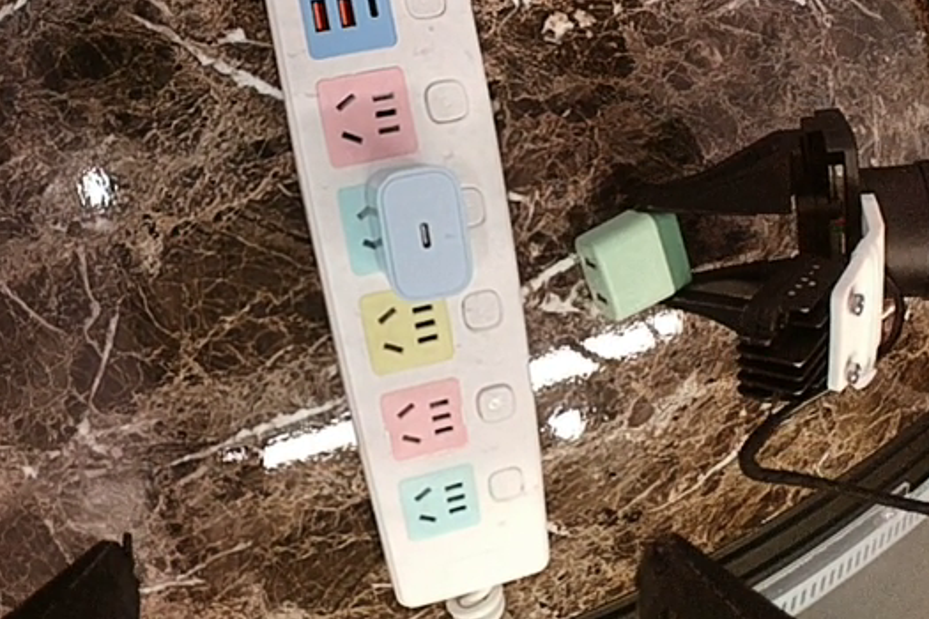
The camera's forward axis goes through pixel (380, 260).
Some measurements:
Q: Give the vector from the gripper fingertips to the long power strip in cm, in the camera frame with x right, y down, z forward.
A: (-0.3, -13.2, 12.9)
